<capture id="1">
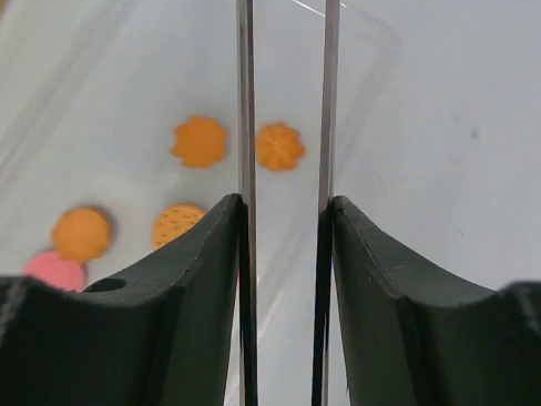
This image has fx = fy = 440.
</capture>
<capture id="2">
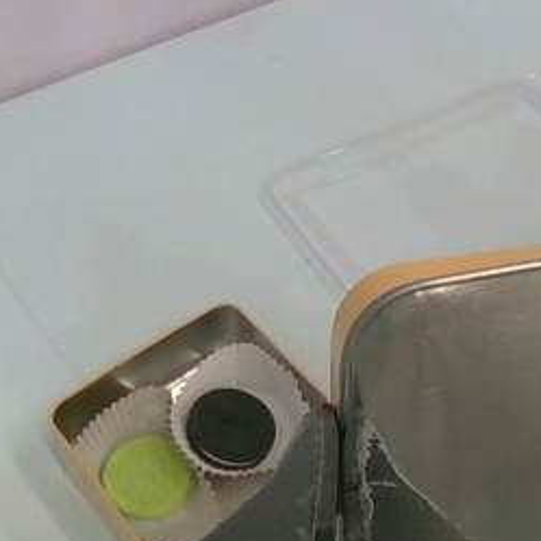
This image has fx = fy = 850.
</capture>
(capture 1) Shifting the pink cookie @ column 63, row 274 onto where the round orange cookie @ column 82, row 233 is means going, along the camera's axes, 1.5 cm to the right, 3.1 cm up and 0.0 cm back.
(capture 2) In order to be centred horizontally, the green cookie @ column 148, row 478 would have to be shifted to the right.
